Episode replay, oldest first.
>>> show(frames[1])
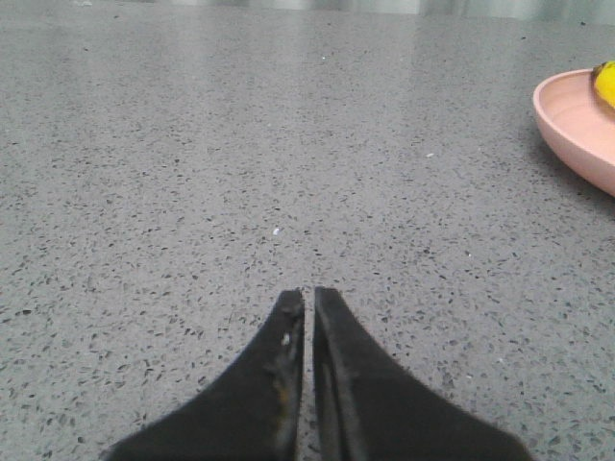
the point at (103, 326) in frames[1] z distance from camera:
175 millimeters.
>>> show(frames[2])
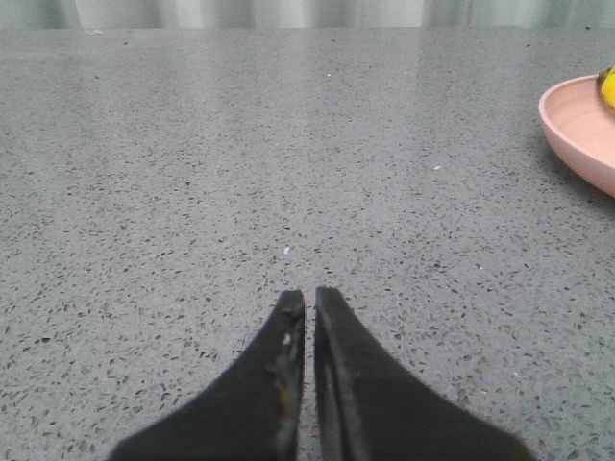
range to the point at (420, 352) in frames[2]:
174 millimeters.
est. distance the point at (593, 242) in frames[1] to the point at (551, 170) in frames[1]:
68 millimeters.
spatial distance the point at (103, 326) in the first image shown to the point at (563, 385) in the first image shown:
161 millimeters.
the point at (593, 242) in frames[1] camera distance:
222 millimeters.
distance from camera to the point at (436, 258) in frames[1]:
210 millimeters.
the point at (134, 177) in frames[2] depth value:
293 millimeters.
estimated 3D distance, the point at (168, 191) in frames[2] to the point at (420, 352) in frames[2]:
172 millimeters.
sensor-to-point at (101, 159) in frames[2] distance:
315 millimeters.
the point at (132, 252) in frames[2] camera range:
229 millimeters.
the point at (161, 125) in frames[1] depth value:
319 millimeters.
